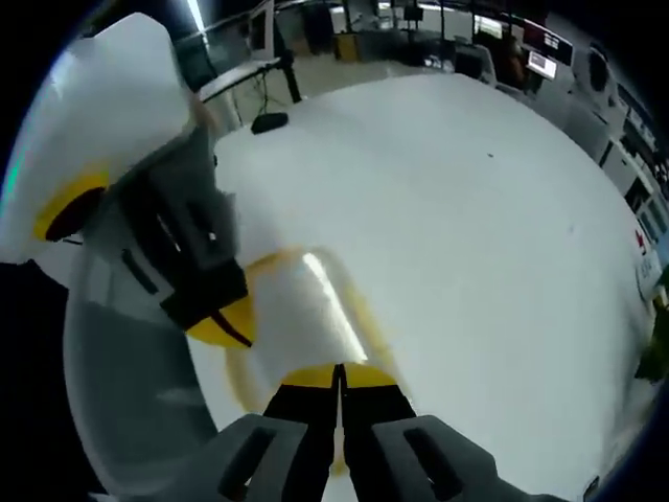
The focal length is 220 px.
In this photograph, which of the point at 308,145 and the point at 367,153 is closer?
the point at 367,153

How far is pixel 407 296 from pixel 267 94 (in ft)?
3.476

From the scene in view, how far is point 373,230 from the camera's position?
272 millimetres

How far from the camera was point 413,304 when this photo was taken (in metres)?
0.220

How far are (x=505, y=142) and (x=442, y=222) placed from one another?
33.1 cm

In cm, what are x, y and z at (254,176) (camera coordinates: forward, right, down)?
(36.6, -15.3, -14.9)

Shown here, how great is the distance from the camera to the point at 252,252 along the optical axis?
0.282 meters

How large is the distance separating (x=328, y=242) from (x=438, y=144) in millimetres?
287

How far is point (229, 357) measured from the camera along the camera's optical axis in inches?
8.54

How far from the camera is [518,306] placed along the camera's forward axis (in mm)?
193

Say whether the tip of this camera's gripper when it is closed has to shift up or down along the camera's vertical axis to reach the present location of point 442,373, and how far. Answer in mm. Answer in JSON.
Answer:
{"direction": "down", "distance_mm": 60}

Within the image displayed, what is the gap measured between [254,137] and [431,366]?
565 mm

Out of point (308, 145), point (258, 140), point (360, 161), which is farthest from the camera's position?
point (258, 140)

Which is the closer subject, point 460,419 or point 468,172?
point 460,419

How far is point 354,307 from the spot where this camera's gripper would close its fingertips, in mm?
101

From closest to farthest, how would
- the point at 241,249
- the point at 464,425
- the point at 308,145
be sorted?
the point at 464,425, the point at 241,249, the point at 308,145

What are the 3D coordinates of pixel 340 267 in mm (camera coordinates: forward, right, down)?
(253, 2, 11)

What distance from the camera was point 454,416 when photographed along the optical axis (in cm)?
15.5

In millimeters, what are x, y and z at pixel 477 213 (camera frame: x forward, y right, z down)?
(263, 194, -62)

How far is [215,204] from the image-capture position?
82mm

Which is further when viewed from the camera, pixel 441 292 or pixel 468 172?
pixel 468 172

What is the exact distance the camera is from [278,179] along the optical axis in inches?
13.73

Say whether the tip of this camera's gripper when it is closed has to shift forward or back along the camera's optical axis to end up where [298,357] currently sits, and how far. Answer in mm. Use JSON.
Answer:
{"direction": "forward", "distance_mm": 83}

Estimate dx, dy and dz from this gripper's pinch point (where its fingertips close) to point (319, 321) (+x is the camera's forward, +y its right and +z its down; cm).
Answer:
(9.9, -3.1, 1.2)

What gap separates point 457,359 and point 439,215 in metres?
0.180

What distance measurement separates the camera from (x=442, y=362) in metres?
0.186

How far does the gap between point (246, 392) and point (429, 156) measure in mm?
435
